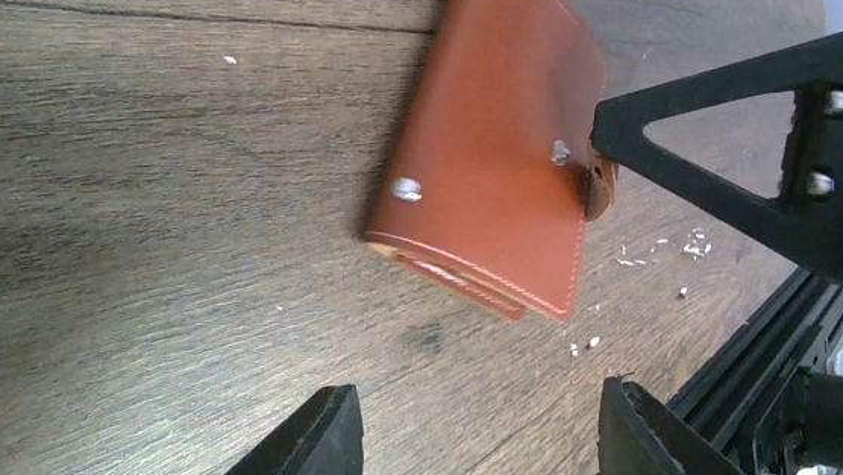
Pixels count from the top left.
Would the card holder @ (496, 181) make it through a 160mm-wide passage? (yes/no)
Yes.
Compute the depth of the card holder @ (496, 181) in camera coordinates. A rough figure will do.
I'd estimate 0.18m.
